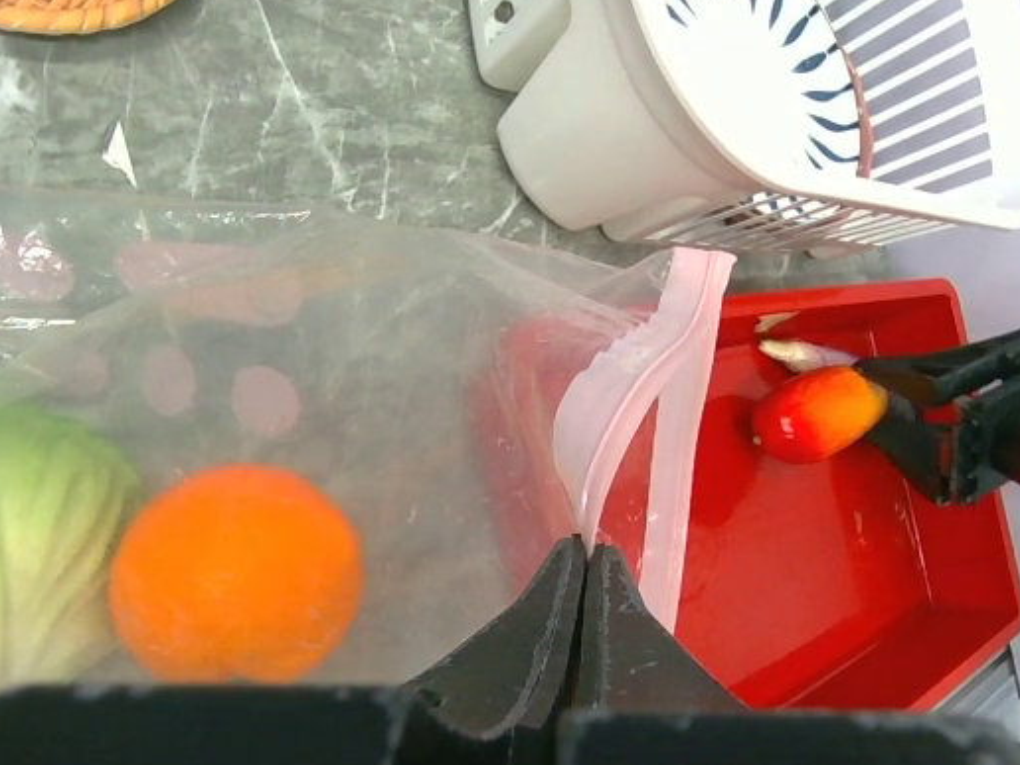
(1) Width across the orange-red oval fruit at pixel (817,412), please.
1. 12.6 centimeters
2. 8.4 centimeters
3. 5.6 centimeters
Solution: 3
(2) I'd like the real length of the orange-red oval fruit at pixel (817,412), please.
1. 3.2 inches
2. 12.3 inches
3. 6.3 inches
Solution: 1
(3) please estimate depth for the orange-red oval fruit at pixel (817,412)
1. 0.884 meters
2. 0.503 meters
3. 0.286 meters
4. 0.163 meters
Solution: 2
